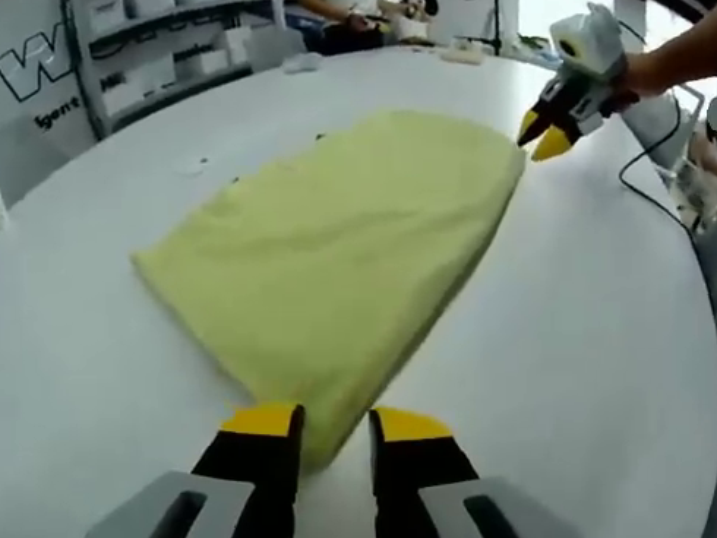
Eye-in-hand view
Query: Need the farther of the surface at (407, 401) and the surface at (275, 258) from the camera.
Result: I'd go with the surface at (275, 258).
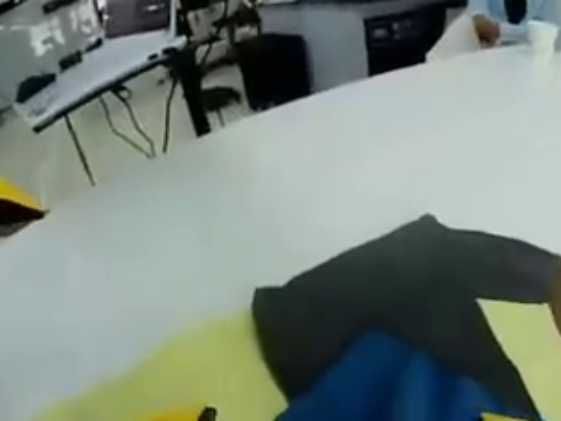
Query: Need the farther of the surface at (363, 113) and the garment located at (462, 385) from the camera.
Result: I'd go with the surface at (363, 113).
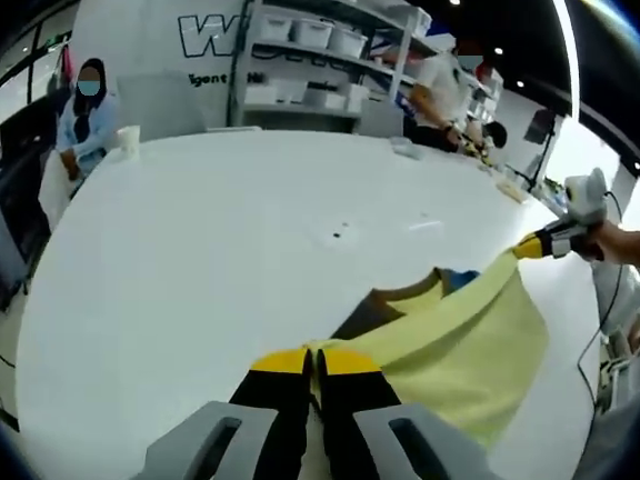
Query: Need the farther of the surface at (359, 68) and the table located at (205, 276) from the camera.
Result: I'd go with the surface at (359, 68).
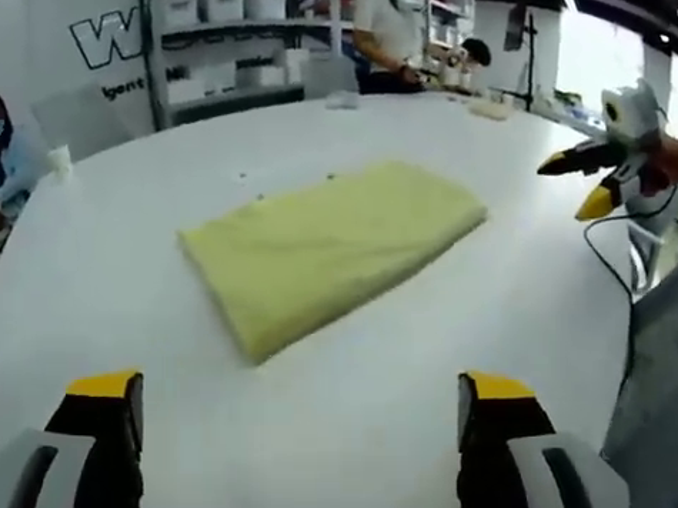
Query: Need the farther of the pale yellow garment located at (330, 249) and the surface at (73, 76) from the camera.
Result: I'd go with the surface at (73, 76).
